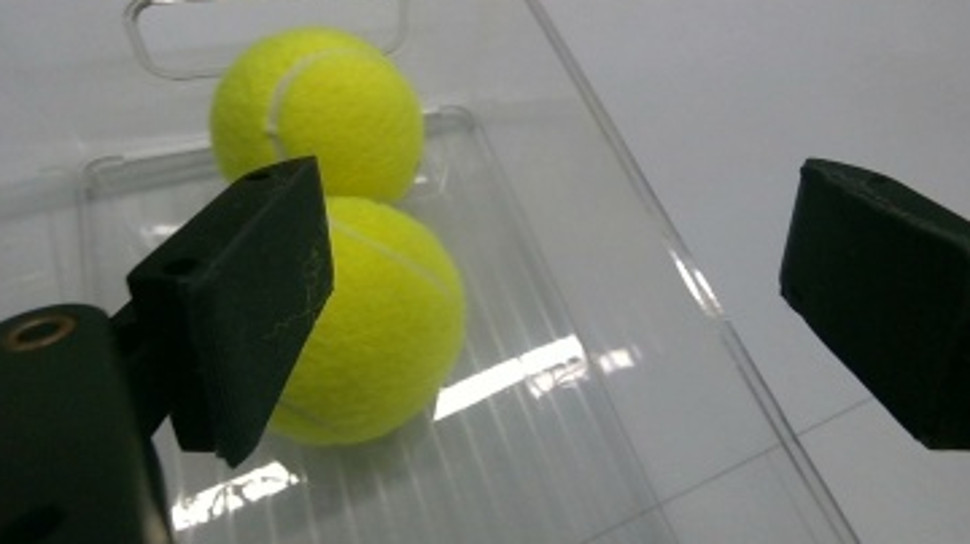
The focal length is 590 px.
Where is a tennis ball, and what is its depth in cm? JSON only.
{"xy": [316, 98], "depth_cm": 16.5}
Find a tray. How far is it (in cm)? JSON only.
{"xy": [604, 410], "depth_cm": 20.2}
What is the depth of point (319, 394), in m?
0.140
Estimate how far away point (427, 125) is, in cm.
25.8
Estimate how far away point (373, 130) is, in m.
0.171
